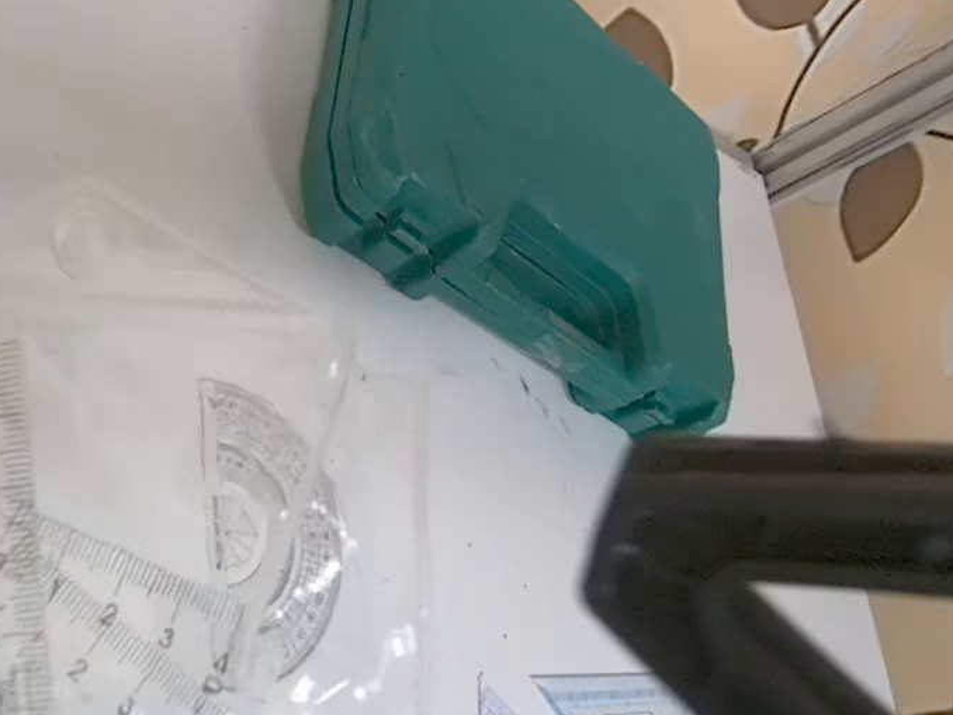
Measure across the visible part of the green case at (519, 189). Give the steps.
Actual size ≈ 25.6 cm
Edges: (333, 3), (728, 399)
Size in the image = √((728 - 333)² + (399 - 3)²) = 559 px
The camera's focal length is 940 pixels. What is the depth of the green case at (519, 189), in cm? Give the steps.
Depth = focal length · actual size / size in the image = 940 · 25.6 / 559 = 43.0 cm
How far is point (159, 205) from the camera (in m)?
0.345
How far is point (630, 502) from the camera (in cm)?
9.7
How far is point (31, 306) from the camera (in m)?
0.299
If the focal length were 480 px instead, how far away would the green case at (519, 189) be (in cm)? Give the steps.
Depth = focal length · actual size / size in the image = 480 · 25.6 / 559 = 22.0 cm
